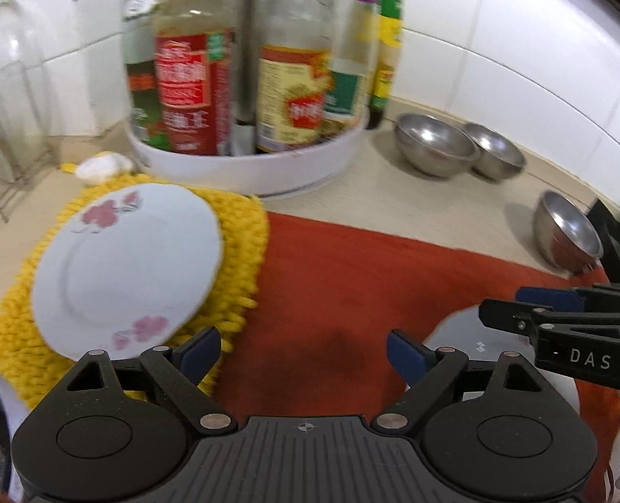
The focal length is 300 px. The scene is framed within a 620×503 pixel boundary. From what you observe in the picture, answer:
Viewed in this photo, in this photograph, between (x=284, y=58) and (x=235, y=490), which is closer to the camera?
(x=235, y=490)

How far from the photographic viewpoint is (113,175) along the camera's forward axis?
25.4cm

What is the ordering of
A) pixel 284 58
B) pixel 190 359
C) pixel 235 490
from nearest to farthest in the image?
pixel 235 490
pixel 190 359
pixel 284 58

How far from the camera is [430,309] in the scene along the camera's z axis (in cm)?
22.1

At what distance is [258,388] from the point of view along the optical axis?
0.170 m

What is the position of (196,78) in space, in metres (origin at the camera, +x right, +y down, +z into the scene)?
(-0.084, -0.130, 0.185)

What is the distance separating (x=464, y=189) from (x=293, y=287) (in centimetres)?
27.3

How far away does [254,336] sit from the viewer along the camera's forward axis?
0.194 meters

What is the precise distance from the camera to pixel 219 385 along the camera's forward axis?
16.9cm

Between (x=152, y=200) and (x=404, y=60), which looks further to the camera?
(x=404, y=60)

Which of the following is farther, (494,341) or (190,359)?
(494,341)

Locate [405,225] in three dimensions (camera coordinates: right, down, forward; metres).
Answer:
(0.094, -0.026, 0.286)

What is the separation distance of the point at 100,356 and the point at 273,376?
0.388 ft

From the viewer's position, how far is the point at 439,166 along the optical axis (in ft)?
1.039

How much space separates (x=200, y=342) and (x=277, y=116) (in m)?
0.186

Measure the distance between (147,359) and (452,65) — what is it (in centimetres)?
51.1

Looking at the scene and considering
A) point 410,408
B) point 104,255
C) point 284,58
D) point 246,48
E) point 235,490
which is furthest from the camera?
point 246,48

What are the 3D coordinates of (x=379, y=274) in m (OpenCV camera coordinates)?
(0.057, 0.018, 0.239)

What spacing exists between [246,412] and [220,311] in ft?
0.223

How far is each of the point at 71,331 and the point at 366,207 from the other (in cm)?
28.4

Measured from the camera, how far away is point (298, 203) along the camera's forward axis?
289 mm

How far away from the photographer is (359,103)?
27.3 cm

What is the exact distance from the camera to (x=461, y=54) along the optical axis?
0.342 metres
